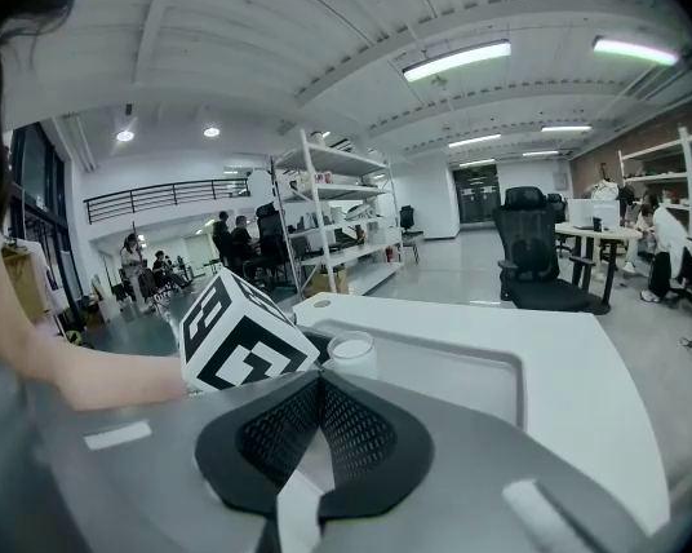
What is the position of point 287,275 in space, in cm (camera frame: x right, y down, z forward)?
(-86.6, -1.2, 279.4)

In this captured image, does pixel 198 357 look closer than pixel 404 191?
Yes

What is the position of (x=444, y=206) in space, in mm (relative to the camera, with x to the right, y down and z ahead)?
(2957, -2090, 5413)

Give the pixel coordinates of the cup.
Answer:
[351,348]

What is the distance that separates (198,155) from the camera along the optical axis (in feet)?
16.574

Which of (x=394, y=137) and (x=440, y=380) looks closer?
(x=440, y=380)

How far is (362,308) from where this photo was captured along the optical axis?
1.693 feet

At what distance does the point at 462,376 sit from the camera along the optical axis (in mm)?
209

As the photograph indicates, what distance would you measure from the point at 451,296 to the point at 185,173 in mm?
8022

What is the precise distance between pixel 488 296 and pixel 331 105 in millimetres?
3312

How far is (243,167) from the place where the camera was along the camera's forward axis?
20.893ft

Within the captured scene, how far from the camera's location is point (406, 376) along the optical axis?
23.2 cm

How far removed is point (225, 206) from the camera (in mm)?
6124

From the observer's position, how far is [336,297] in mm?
615

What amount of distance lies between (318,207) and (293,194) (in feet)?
1.836

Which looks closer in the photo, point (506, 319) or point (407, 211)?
point (506, 319)

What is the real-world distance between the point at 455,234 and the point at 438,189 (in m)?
1.429

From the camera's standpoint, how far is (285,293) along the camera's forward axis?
7.403ft
